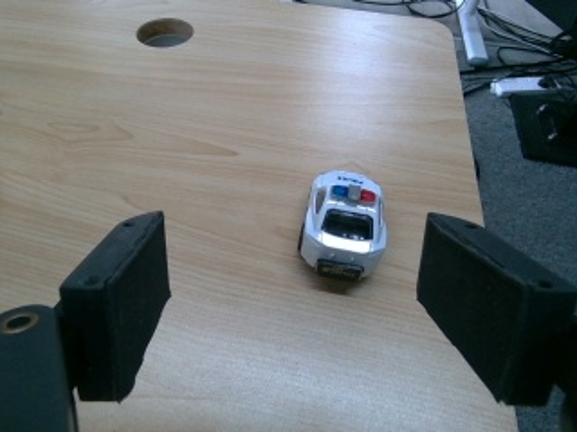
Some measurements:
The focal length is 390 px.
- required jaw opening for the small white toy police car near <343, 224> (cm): 4
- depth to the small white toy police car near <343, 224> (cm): 19
